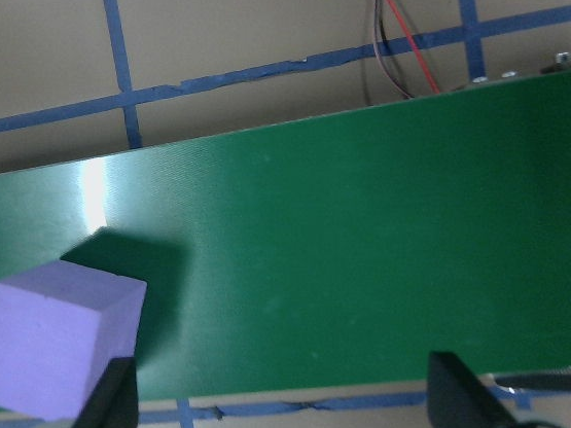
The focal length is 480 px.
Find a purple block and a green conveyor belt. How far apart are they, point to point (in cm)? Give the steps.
Purple block: pixel (58, 341), depth ≈ 23.7 cm
Green conveyor belt: pixel (324, 285), depth ≈ 26.5 cm
Offset in the image plane ≈ 13.9 cm
Depth offset = 26.5 - 23.7 = 2.8 cm
Distance = √(offset in the image plane² + depth offset²) = √(13.9² + 2.8²) = 14.2 cm
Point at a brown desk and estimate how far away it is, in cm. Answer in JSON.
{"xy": [252, 19], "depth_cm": 32.7}
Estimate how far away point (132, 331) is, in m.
0.276
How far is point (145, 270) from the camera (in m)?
0.281
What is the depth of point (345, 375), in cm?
26.5
